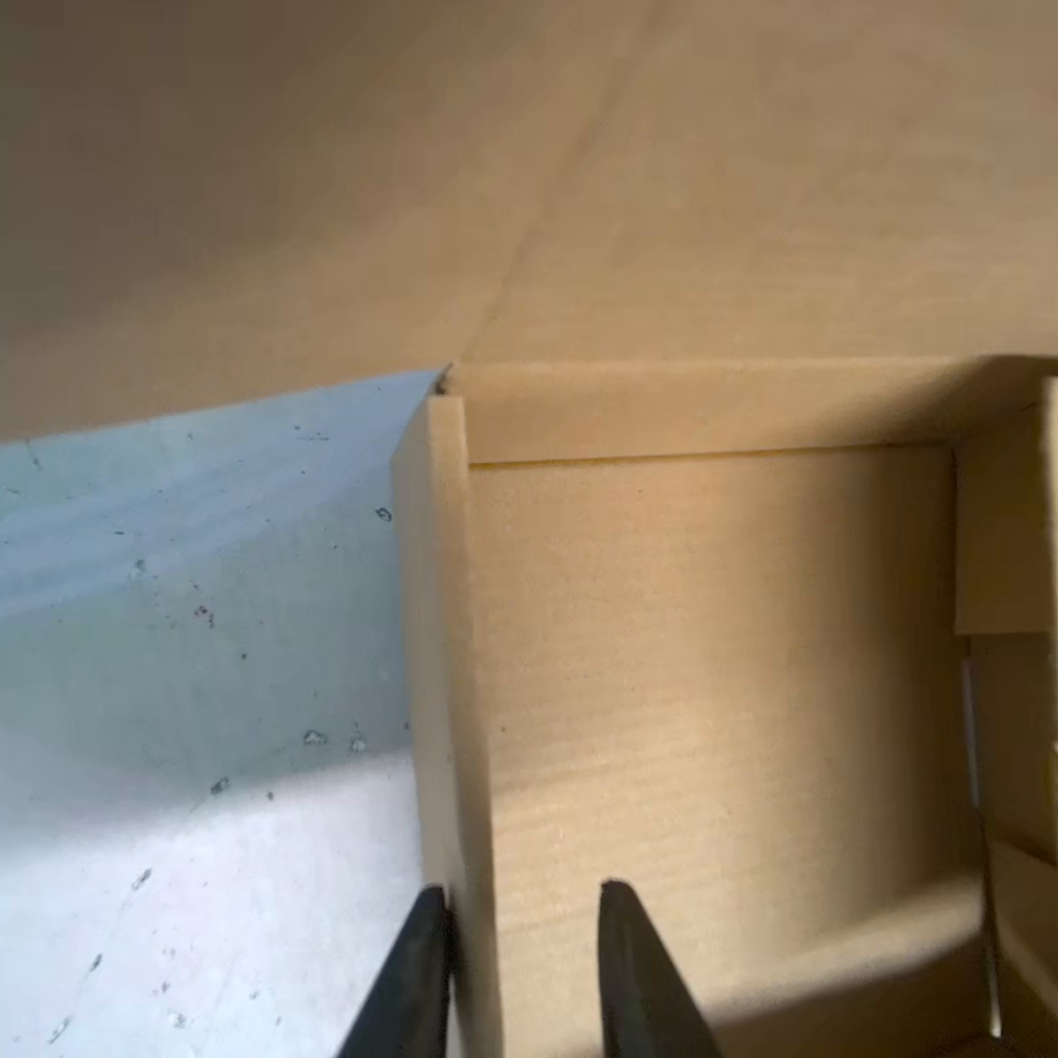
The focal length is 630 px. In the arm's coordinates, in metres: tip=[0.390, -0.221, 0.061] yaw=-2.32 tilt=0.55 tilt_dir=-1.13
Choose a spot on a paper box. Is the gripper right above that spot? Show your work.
Paper box: at (830, 527)
Spot straight below the gripper: (466, 798)
Offset right in the picture ≈ 0.093 m
Offset up in the picture ≈ 0.059 m
Picture right, in the arm's axes = (cos(yaw), sin(yaw)) = (cos(-2.32), sin(-2.32)) = (-0.681, -0.732)
Picture up, in the arm's axes = (-sin(yaw), cos(yaw)) = (0.732, -0.681)
Move = offset right × picture right + offset up × picture up = 0.093 × (-0.681, -0.732) + 0.059 × (0.732, -0.681) = (-0.020, -0.108) m
Target = tip + move = (0.390, -0.221) + (-0.020, -0.108) = (0.370, -0.329) m
Distance to move = √((-0.020)² + (-0.108)²) = 0.110 m
Lined up (within 0.02 m)? 0.110 ≥ 0.02, so no
